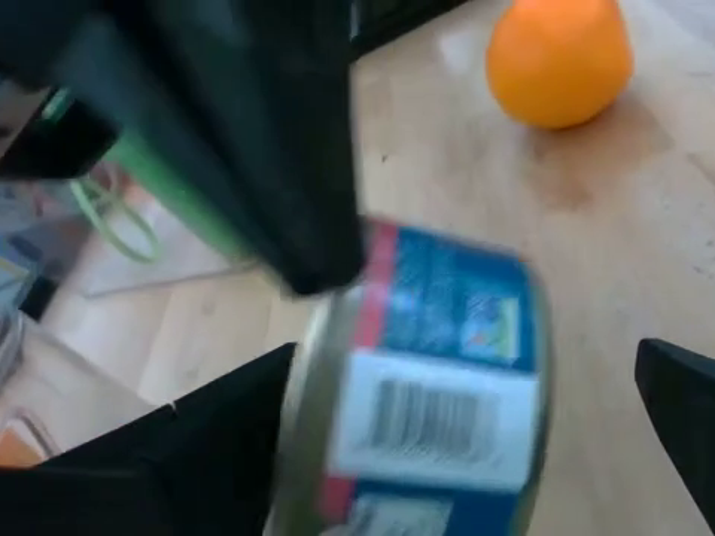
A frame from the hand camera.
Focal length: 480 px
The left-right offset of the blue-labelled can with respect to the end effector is 8 mm to the left.
